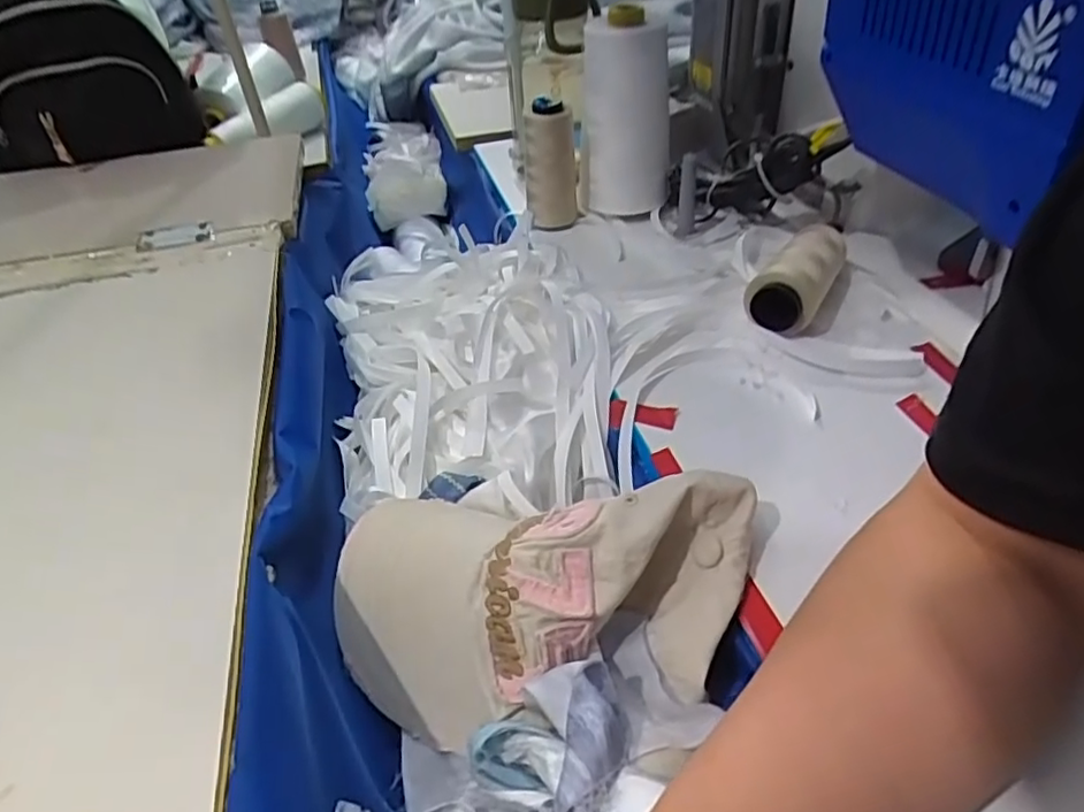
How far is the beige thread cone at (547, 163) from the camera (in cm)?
63.9
